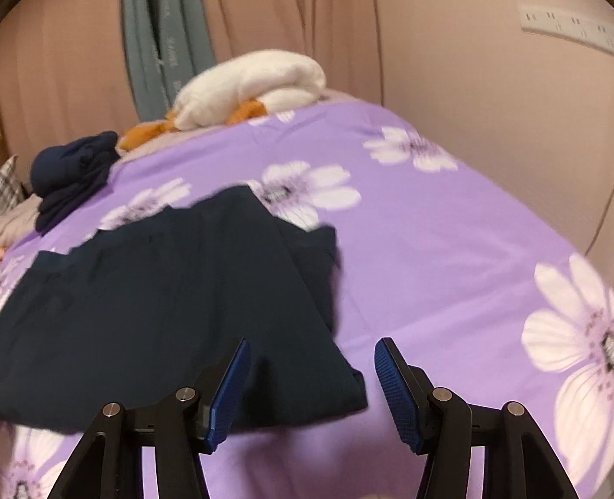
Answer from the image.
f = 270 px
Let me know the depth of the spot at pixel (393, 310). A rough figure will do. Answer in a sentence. The camera is separated from the spot at pixel (393, 310) by 8 inches.
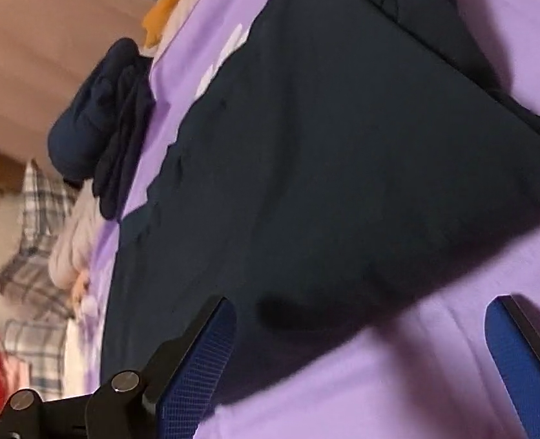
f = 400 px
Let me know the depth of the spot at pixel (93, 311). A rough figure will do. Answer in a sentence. The camera is separated from the spot at pixel (93, 311) by 34 inches.
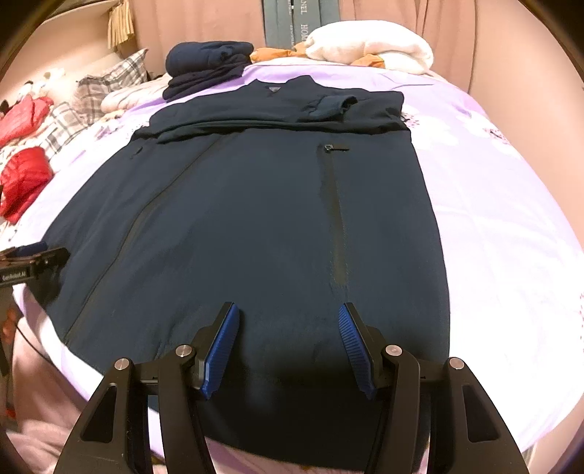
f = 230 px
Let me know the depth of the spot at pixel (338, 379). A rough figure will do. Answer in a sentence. The camera is separated from the spot at pixel (338, 379) by 4 inches.
